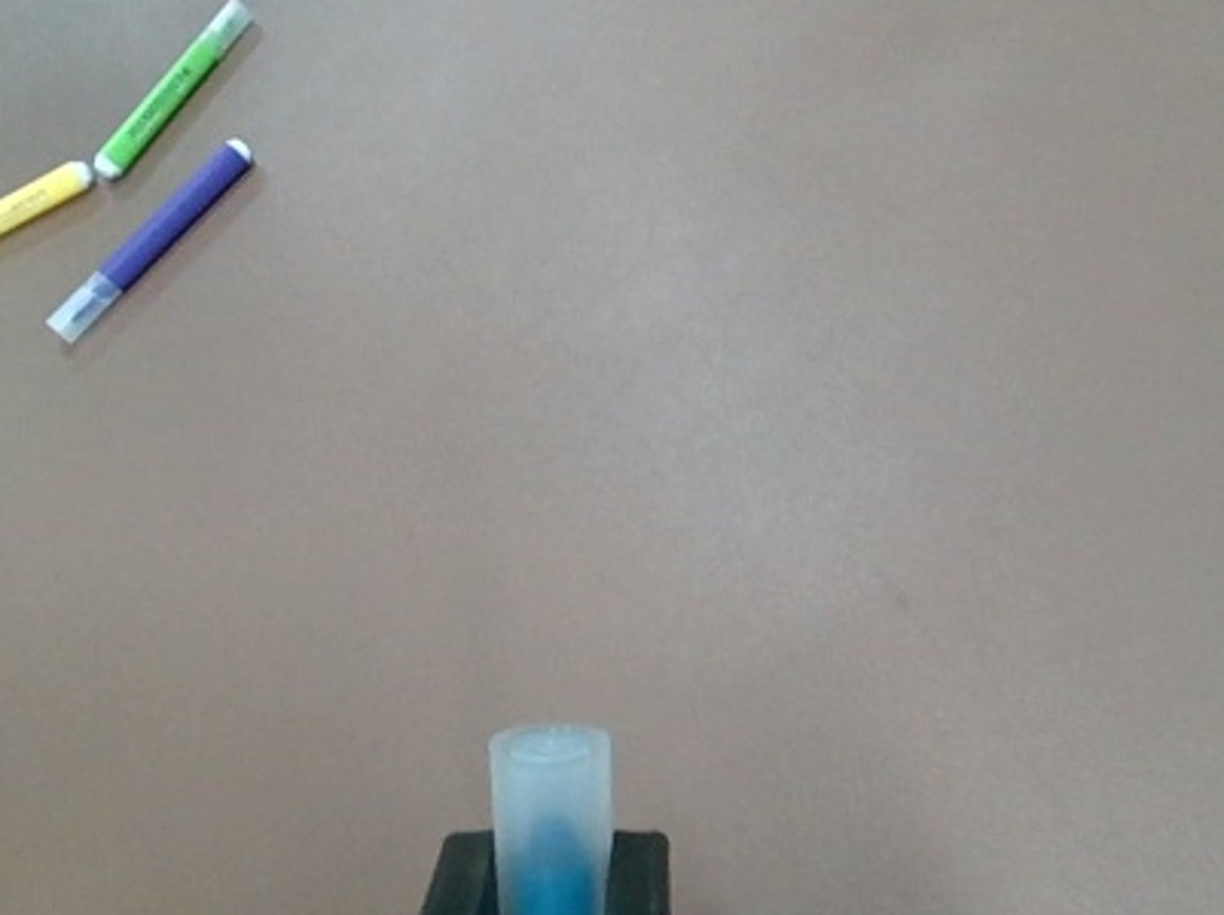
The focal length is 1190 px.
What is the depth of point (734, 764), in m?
0.347
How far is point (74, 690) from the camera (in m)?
0.444
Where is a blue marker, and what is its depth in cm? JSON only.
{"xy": [181, 211], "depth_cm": 58.3}
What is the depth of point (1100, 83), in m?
0.450
